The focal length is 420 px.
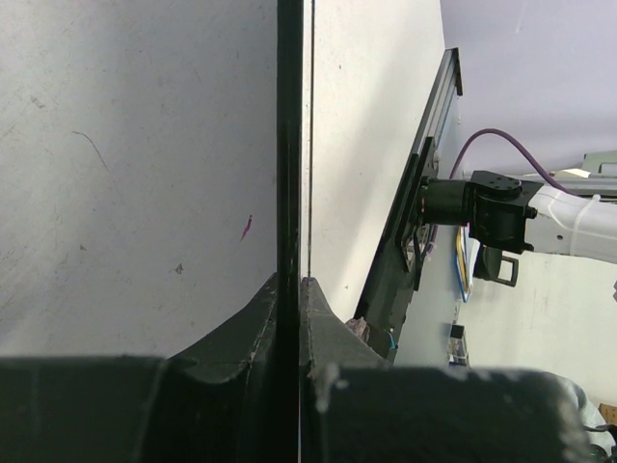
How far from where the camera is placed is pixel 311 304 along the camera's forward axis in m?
0.111

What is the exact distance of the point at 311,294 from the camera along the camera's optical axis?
0.398ft

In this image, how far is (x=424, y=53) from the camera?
556 millimetres

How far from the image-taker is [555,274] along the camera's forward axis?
2.536 meters

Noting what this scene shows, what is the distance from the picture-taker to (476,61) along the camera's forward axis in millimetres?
697

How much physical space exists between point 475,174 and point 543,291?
2.390 metres

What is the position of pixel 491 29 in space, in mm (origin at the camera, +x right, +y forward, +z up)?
(284, 645, 313)

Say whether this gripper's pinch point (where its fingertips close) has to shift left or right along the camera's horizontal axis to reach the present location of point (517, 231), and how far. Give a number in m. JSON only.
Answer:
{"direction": "right", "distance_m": 0.246}

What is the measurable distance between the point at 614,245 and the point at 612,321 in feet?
8.121

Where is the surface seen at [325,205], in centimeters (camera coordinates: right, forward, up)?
(1.4, 33.8, 2.0)

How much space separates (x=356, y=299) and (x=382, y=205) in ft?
0.360

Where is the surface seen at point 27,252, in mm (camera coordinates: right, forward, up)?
(-96, 142, -7)

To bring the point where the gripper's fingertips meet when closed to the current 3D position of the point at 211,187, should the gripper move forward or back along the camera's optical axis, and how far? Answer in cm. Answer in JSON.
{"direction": "forward", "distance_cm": 7.0}

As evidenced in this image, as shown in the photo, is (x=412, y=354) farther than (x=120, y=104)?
Yes

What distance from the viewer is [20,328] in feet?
0.466

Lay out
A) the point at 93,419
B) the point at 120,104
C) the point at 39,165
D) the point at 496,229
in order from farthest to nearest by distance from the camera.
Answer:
the point at 496,229, the point at 120,104, the point at 39,165, the point at 93,419

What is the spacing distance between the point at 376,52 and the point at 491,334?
2547 millimetres

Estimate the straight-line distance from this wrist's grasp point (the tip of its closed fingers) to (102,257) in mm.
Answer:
80

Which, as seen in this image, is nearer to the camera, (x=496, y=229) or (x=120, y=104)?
(x=120, y=104)

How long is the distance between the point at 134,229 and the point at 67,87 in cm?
6.0

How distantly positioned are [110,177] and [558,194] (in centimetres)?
46.7

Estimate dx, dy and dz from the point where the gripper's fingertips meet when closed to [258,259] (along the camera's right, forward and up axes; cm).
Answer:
(-2.6, 11.3, 0.1)

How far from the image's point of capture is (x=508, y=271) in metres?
2.563

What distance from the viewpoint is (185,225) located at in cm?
20.6

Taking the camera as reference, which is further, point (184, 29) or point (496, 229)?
point (496, 229)

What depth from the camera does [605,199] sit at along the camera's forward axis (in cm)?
68.2

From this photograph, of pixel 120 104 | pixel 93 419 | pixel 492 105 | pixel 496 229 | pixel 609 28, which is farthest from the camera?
pixel 492 105
